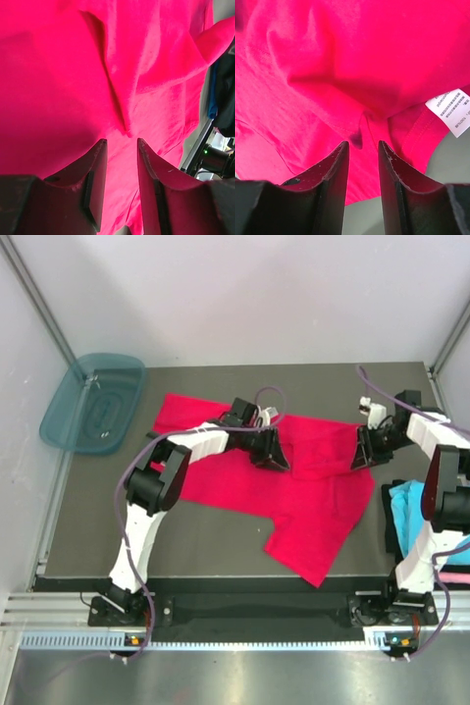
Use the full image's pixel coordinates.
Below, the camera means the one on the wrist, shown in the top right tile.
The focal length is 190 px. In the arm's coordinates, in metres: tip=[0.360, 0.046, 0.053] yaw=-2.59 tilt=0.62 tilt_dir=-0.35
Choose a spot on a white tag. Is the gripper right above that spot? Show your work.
White tag: pixel (455, 111)
Where the gripper would land: (378, 127)
Offset right in the picture ≈ 0.060 m
Offset up in the picture ≈ 0.031 m
Picture right, in the arm's axes = (cos(yaw), sin(yaw)) = (cos(-2.59), sin(-2.59)) = (-0.852, -0.524)
Picture up, in the arm's axes = (-sin(yaw), cos(yaw)) = (0.524, -0.852)
Move = offset right × picture right + offset up × picture up = 0.060 × (-0.852, -0.524) + 0.031 × (0.524, -0.852) = (-0.035, -0.058) m
Goal = tip + move = (0.360, 0.046) + (-0.035, -0.058) = (0.325, -0.012) m
Distance to move = √((-0.035)² + (-0.058)²) = 0.068 m
Lined up (within 0.02 m)? 0.068 ≥ 0.02, so no
